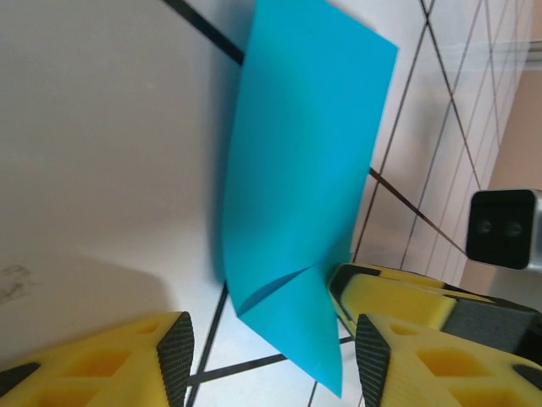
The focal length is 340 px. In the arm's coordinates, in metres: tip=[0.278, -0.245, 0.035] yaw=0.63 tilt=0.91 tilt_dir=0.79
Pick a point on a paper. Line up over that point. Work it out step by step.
Paper: pixel (296, 170)
Spot straight below the gripper: (212, 295)
Offset right in the picture: about 0.039 m
Offset up in the picture: about 0.035 m
Picture right, in the arm's axes = (cos(yaw), sin(yaw)) = (cos(0.63), sin(0.63)) = (0.808, 0.589)
Picture up, in the arm's axes = (-sin(yaw), cos(yaw)) = (-0.589, 0.808)
Move = offset right * picture right + offset up * picture up = 0.039 * (0.808, 0.589) + 0.035 * (-0.589, 0.808) = (0.011, 0.051) m
New position = tip + move = (0.278, -0.245) + (0.011, 0.051) = (0.289, -0.194) m
Distance to move = sqrt(0.011^2 + 0.051^2) = 0.052 m
Lined up before the move (within 0.02 m)? 0.052 >= 0.02, so no
